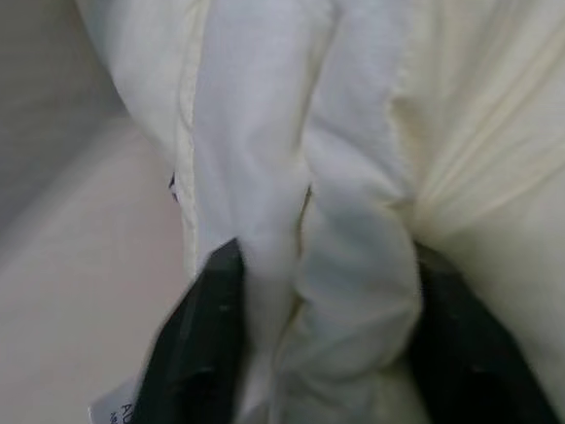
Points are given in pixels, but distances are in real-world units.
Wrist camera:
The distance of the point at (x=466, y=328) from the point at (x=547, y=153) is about 4.2 cm.
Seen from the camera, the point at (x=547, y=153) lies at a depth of 8.1 cm.
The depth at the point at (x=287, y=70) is 7.9 cm.
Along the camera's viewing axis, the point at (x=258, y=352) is 8.3 cm out.
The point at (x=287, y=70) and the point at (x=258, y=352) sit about 5.8 cm from each other.
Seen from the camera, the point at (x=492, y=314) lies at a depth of 7.4 cm.
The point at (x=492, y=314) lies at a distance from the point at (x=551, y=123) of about 4.2 cm.
